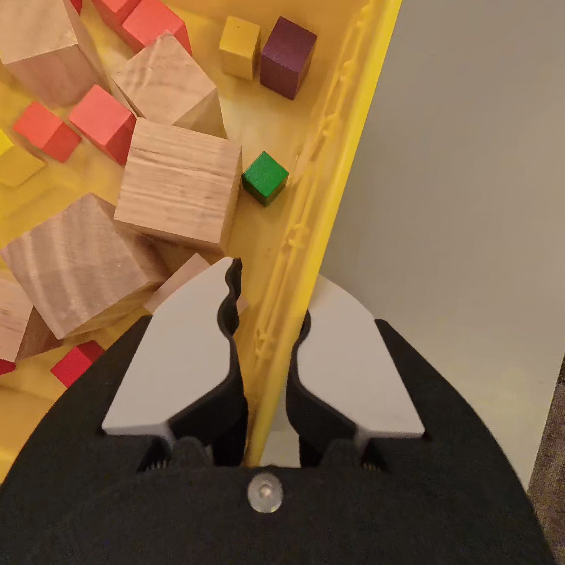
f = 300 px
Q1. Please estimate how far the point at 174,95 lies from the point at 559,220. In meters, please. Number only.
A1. 0.259

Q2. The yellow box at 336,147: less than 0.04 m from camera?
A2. No

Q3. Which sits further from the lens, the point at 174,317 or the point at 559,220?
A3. point at 559,220

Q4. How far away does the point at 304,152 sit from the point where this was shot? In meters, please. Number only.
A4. 0.180

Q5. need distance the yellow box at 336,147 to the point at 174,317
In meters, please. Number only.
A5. 0.079

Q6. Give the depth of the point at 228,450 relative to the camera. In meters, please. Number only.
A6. 0.124

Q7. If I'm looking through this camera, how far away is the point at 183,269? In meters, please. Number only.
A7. 0.148

